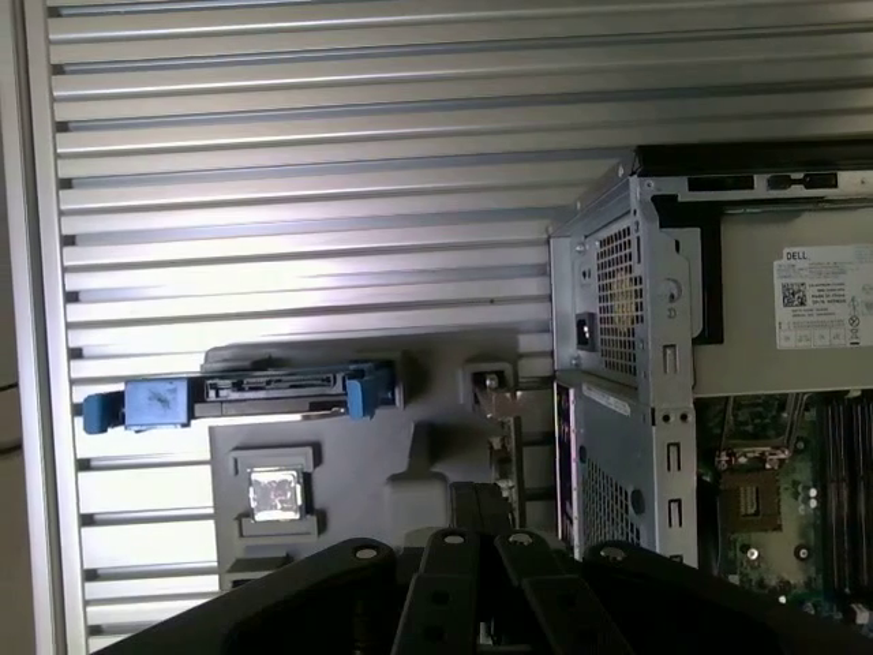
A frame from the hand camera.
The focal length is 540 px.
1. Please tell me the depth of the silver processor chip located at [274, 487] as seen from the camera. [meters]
0.362 m
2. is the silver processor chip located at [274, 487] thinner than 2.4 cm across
nope
